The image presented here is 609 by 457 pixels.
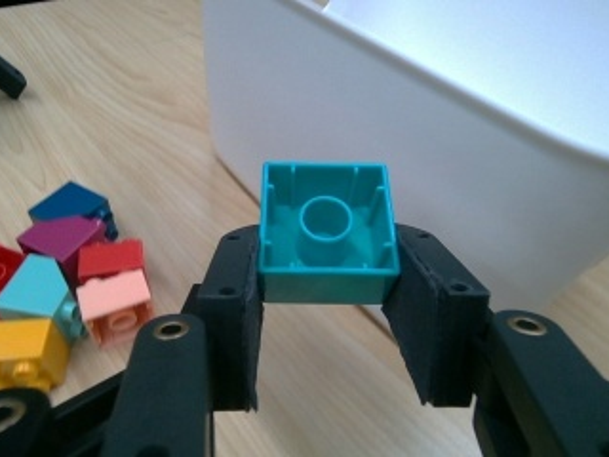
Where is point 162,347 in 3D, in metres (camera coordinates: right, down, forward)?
(-0.022, 0.018, 0.062)

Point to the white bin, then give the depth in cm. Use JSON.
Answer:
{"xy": [495, 162], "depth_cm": 13.2}

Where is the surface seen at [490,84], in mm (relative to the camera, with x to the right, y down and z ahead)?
(133, -103, 300)

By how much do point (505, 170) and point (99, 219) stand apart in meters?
0.20

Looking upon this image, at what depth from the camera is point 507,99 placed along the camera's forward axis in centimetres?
29.5

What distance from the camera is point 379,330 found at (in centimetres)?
23.7

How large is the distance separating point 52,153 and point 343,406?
27.1 cm

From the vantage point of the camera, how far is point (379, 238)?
3.94 inches

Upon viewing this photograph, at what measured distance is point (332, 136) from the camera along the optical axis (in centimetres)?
18.7

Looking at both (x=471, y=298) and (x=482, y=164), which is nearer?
(x=471, y=298)

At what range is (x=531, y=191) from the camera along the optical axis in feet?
0.43

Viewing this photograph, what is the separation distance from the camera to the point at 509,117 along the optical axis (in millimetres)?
122

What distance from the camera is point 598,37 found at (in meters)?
0.24

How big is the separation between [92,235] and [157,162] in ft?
0.35

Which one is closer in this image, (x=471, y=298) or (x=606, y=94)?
(x=471, y=298)

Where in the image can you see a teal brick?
(326, 235)

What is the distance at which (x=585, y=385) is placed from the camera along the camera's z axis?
0.178 feet

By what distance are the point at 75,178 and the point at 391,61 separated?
24.1 centimetres

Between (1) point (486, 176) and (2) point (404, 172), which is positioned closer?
(1) point (486, 176)
